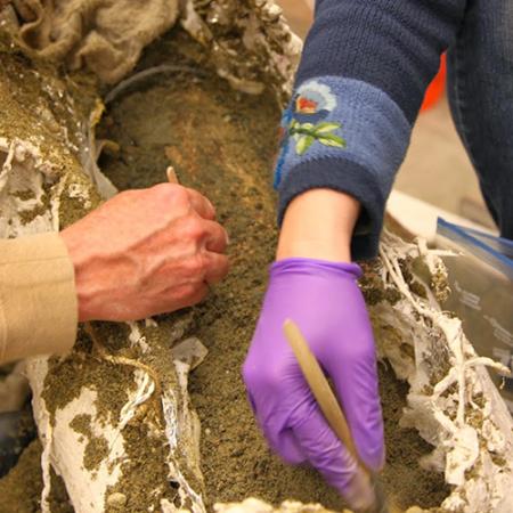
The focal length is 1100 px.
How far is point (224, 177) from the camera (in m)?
1.037
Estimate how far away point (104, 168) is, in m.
1.036
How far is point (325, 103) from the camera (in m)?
0.847
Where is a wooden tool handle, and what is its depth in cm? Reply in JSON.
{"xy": [320, 389], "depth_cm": 73.1}
